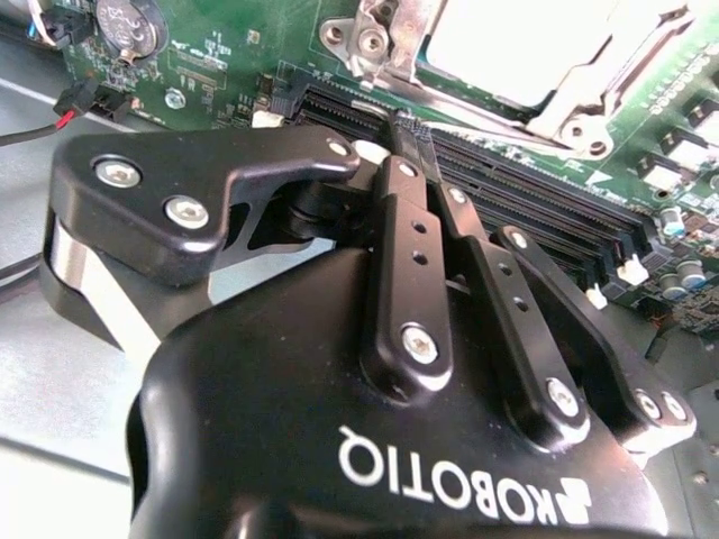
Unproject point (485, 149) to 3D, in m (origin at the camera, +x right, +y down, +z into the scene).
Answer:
(0.045, -0.042, 0.157)

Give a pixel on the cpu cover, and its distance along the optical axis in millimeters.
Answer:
(590, 84), 128 millimeters

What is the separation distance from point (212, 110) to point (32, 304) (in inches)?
3.59

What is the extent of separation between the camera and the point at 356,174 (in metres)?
0.11

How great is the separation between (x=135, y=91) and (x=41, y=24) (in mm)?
37

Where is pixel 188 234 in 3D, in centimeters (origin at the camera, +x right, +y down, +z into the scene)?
(-2.5, -0.5, 6.6)

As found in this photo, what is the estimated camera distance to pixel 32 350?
0.12 meters

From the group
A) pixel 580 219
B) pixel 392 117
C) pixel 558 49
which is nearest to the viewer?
pixel 558 49

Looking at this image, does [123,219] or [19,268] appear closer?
[123,219]

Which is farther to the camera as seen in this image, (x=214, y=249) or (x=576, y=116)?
(x=576, y=116)

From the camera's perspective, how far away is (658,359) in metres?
0.19

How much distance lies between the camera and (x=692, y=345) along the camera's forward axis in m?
0.20

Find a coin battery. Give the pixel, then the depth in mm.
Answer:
(123, 25), 146 mm

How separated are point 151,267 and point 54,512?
77 mm

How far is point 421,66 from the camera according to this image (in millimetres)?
137

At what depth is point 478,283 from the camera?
8.8cm

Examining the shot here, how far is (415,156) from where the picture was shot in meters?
0.12

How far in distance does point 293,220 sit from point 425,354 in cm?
5.7

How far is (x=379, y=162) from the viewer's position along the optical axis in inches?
4.55
